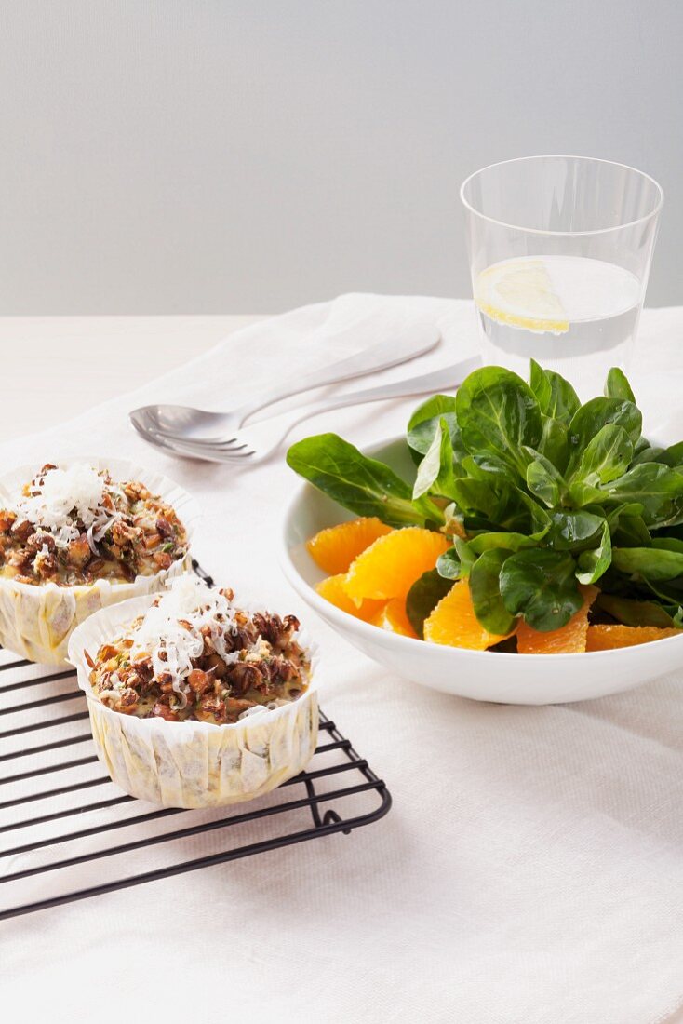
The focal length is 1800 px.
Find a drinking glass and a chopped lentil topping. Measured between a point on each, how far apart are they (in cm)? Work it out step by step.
Drinking glass: pixel (560, 262), depth ≈ 72.7 cm
Chopped lentil topping: pixel (200, 659), depth ≈ 61.3 cm
Offset across the image ≈ 20.5 cm
Depth offset = 72.7 − 61.3 = 11.4 cm
Total distance = √(offset across the image² + depth offset²) = √(20.5² + 11.4²) = 23.5 cm
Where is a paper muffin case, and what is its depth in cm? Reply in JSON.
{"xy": [194, 744], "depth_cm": 59.2}
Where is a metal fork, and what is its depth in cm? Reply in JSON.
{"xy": [279, 427], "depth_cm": 85.7}
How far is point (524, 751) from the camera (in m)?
0.646
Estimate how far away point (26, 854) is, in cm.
60.4
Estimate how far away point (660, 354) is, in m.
0.920
